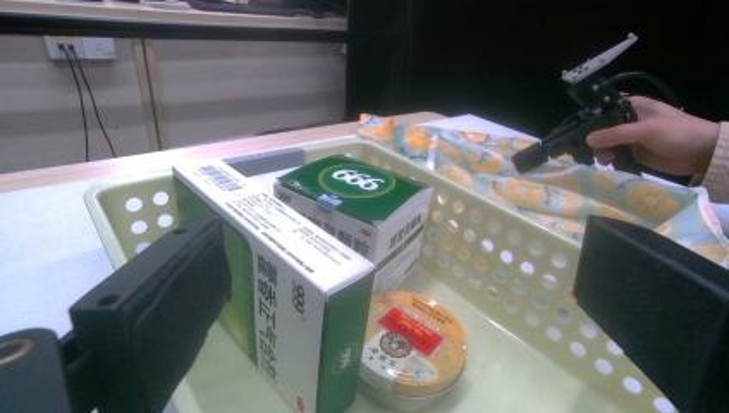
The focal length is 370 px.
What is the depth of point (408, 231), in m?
0.261
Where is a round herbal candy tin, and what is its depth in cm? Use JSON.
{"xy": [413, 351], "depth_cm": 20.6}
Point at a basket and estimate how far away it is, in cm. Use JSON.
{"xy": [547, 365], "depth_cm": 23.7}
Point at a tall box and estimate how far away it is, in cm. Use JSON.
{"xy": [294, 312], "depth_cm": 16.2}
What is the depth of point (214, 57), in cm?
145.9
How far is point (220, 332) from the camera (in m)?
0.231
